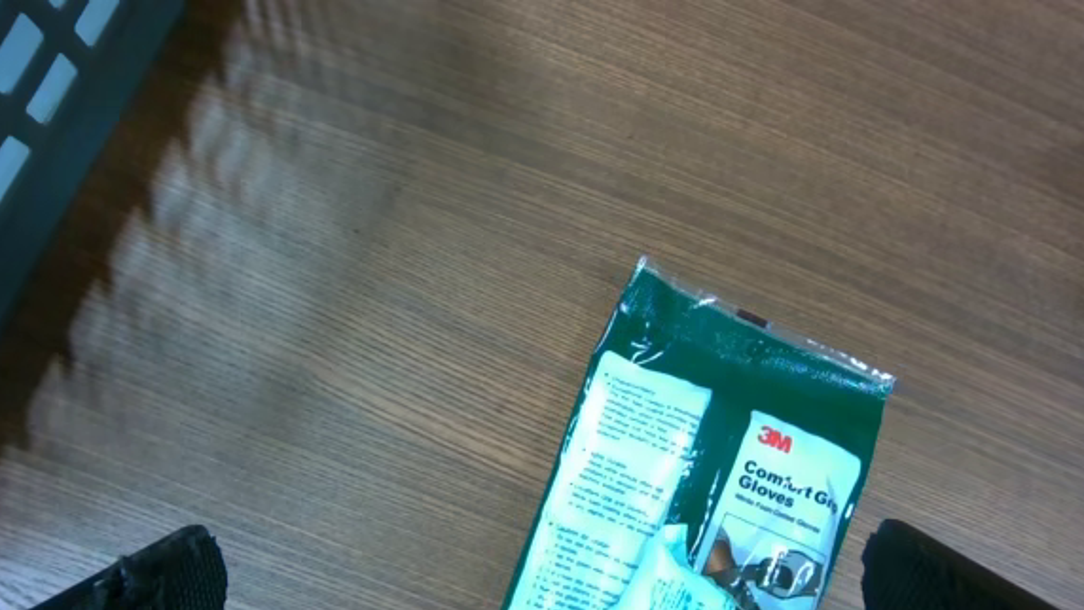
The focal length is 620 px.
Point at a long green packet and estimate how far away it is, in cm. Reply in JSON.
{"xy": [719, 444], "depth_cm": 26.8}
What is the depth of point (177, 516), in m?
0.257
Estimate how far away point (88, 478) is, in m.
0.256
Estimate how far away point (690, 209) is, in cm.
30.1
